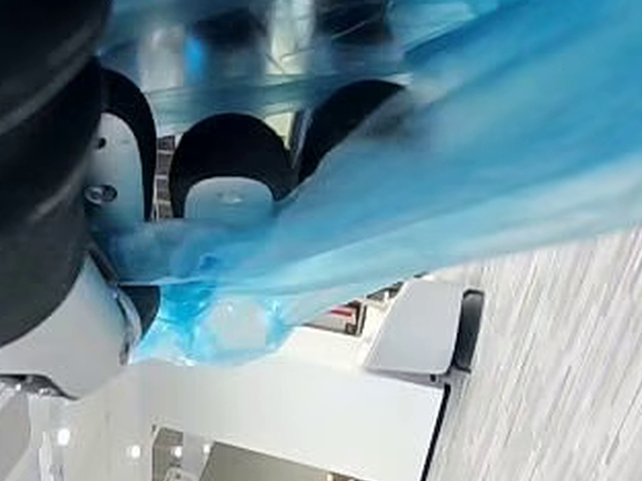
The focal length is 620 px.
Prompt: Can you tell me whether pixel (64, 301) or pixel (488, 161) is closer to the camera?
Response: pixel (64, 301)

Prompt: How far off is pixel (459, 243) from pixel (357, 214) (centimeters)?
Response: 3.9

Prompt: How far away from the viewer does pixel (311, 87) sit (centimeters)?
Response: 9.6

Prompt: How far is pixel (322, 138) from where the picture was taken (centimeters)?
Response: 10.3

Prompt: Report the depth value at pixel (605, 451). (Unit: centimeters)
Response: 215.6

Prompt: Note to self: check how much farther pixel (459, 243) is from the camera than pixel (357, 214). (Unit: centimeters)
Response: 3.2

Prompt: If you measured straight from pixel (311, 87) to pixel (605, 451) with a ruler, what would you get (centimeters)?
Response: 231.9

